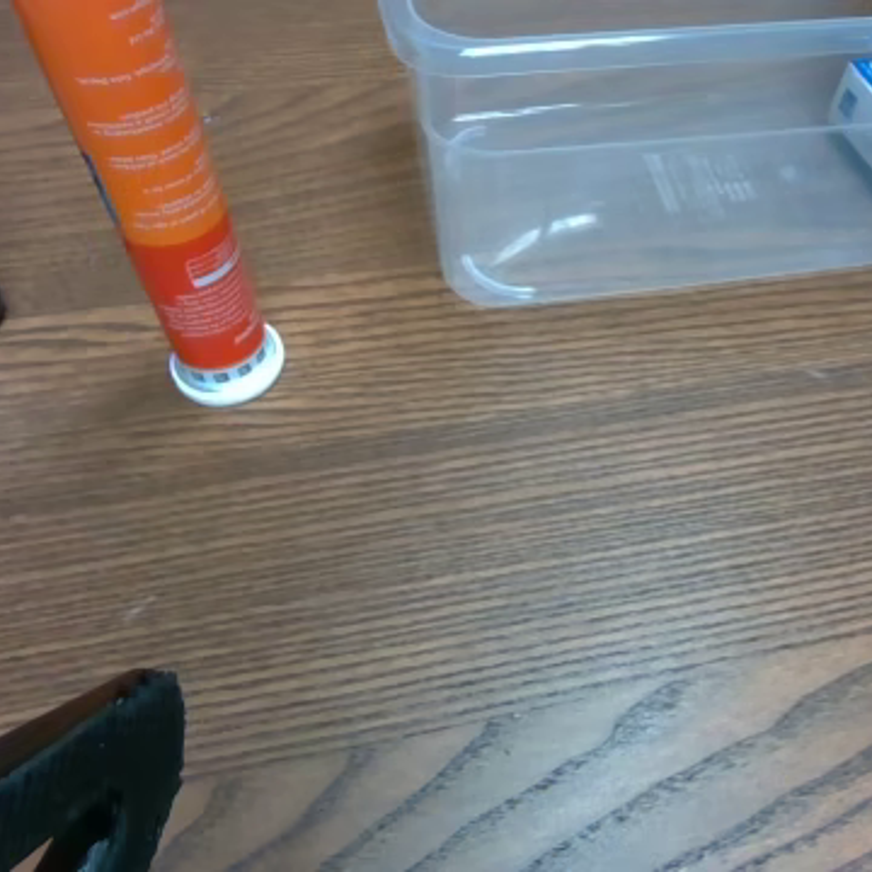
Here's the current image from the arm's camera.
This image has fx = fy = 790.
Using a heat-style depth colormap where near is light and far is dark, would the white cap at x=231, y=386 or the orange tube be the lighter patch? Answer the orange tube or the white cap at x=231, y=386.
the orange tube
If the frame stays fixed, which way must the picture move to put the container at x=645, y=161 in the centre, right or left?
left
